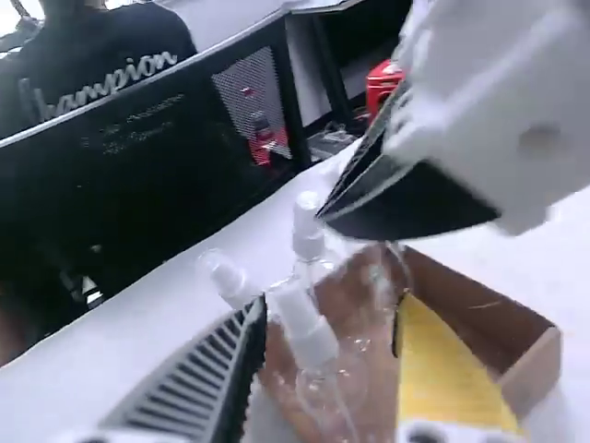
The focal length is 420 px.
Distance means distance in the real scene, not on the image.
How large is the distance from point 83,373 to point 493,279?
345 mm

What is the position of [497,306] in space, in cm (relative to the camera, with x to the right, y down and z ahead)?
(13.2, 5.6, 26.5)

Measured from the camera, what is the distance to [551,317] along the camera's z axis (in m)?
0.286

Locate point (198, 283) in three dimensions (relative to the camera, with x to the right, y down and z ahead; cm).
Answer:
(-8.6, 6.3, 40.1)

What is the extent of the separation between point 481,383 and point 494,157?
0.166 ft

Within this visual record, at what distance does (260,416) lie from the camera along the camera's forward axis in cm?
29.2

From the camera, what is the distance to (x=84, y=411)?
1.084 feet

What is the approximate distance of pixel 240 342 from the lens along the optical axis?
101 mm

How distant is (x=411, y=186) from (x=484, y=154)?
0.066 ft

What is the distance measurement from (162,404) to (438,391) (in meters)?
0.055

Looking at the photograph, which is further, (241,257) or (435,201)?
(241,257)

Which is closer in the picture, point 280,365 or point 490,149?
point 490,149

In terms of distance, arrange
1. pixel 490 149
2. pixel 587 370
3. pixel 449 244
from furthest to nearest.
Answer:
pixel 449 244
pixel 587 370
pixel 490 149

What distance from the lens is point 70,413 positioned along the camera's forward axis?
0.331 m

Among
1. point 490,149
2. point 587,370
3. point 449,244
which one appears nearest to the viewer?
point 490,149

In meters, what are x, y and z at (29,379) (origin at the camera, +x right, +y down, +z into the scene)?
(-0.227, 0.142, 0.368)

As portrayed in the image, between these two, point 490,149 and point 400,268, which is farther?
point 400,268

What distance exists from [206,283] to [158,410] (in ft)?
1.068

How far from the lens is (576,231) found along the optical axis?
0.331 meters

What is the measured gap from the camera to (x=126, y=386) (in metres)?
0.338

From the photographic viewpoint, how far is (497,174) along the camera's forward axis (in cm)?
10.1

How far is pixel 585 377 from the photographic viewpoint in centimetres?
25.4
